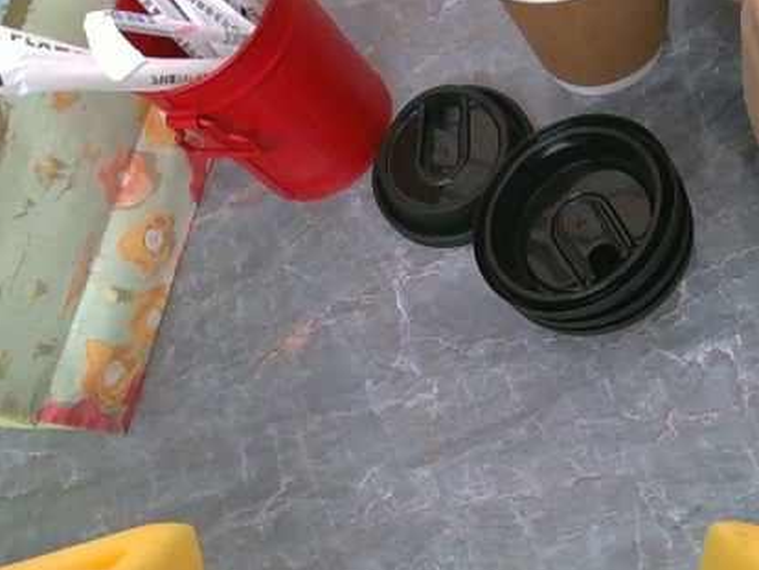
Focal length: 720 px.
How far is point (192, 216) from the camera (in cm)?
43.3
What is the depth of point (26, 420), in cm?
34.6
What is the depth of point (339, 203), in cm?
39.8
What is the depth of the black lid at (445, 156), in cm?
36.2
